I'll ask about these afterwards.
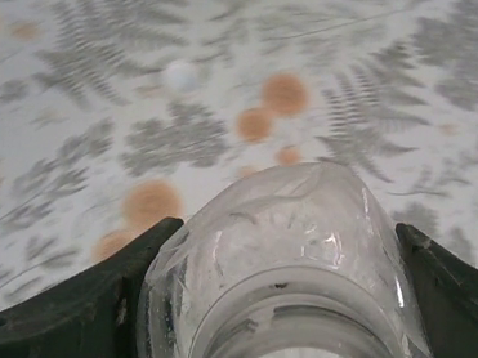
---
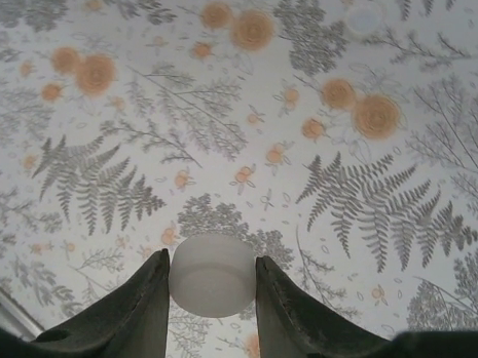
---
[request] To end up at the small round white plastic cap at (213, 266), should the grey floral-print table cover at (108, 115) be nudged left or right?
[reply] right
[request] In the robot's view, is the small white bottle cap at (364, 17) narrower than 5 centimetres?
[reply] yes
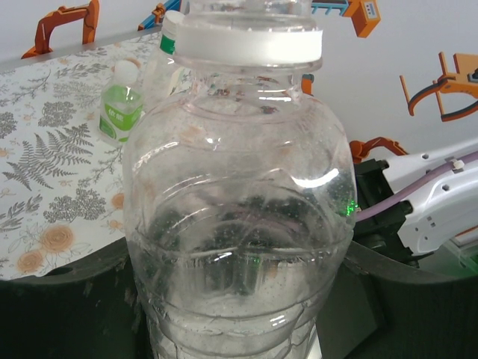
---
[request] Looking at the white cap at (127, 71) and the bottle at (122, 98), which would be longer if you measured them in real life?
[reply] the bottle
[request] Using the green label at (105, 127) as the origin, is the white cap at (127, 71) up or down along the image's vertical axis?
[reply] up
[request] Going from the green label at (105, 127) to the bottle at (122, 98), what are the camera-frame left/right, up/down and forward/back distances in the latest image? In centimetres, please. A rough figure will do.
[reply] right by 5 centimetres; up by 4 centimetres; back by 5 centimetres
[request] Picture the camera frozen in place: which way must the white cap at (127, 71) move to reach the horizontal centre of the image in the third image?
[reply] right
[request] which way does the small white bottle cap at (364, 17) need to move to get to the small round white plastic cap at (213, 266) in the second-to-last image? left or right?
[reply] left
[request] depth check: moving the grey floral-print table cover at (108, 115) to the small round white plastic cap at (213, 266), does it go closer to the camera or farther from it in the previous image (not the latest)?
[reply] closer
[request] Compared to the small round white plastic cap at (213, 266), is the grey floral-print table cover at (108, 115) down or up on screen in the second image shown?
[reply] up
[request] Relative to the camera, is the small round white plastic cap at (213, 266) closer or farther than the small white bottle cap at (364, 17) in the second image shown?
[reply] closer
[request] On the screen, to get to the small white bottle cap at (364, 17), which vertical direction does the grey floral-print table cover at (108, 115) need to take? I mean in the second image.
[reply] up
